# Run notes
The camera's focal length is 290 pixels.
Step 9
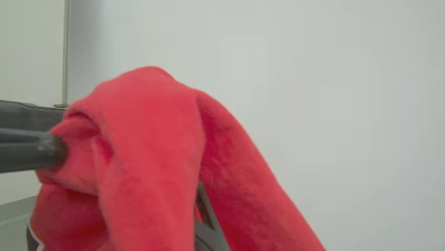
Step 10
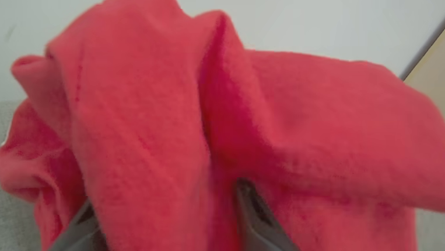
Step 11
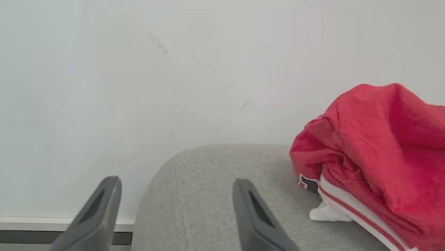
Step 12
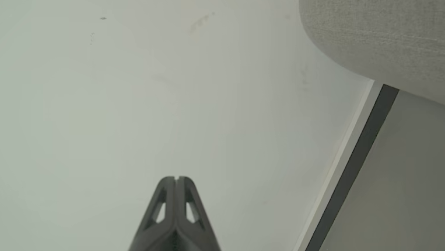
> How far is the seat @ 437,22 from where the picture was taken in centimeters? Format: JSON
{"value_cm": 21}
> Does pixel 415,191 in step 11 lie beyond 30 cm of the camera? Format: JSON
{"value": false}
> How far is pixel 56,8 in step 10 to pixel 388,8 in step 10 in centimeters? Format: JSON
{"value_cm": 66}
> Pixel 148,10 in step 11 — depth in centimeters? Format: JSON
{"value_cm": 42}
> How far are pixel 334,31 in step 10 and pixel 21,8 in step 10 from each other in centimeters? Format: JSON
{"value_cm": 55}
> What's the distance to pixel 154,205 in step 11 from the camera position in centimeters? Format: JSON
{"value_cm": 31}
